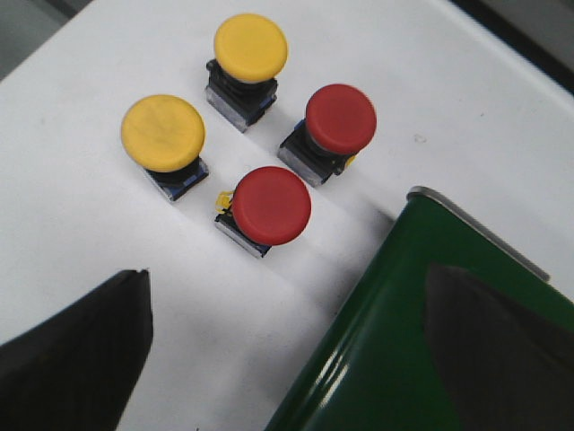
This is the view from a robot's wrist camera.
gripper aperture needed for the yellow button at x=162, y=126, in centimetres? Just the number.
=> 3.8
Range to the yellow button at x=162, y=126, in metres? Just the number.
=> 0.207
